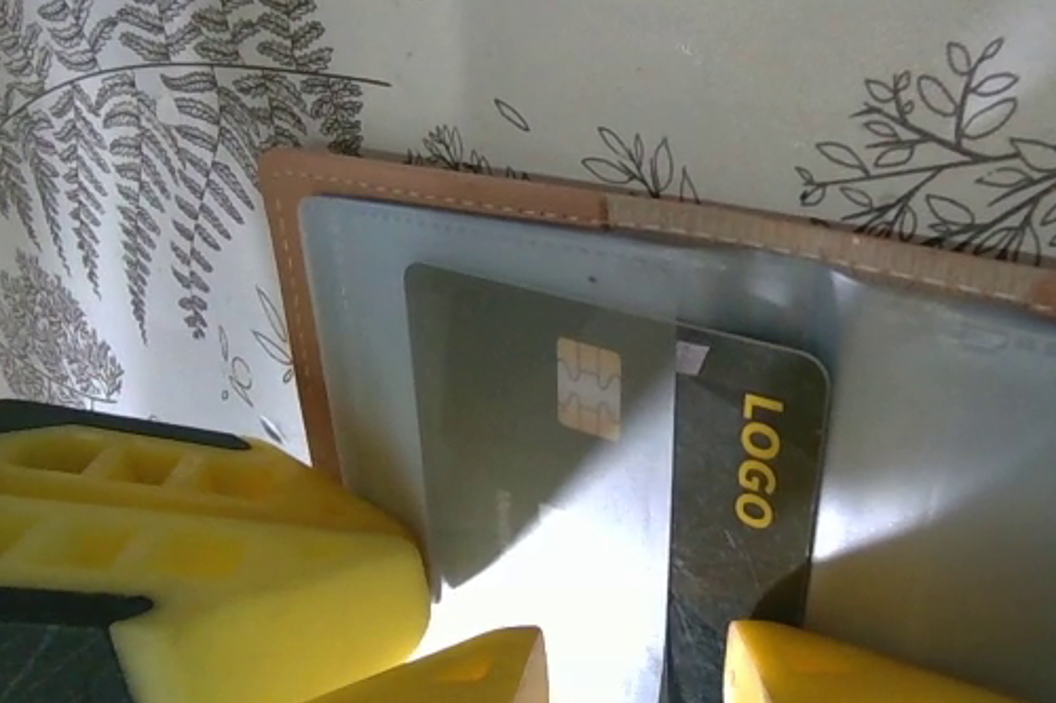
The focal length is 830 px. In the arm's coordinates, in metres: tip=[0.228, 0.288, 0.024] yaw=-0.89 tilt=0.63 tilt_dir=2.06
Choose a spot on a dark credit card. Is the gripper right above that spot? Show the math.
Dark credit card: at (742, 478)
Spot straight below the gripper: (680, 626)
Gap right in the image: about 0.008 m
Gap up in the image: about 0.022 m
Image right, in the arm's axes = (cos(yaw), sin(yaw)) = (cos(-0.89), sin(-0.89)) = (0.629, -0.777)
Image up, in the arm's axes = (-sin(yaw), cos(yaw)) = (0.777, 0.629)
Move = gap right * image right + gap up * image up = 0.008 * (0.629, -0.777) + 0.022 * (0.777, 0.629) = (0.022, 0.008) m
New position = tip + move = (0.228, 0.288) + (0.022, 0.008) = (0.250, 0.296) m
Length of the move = sqrt(0.022^2 + 0.008^2) = 0.023 m
Lined up (within 0.02 m)? 0.023 >= 0.02, so no
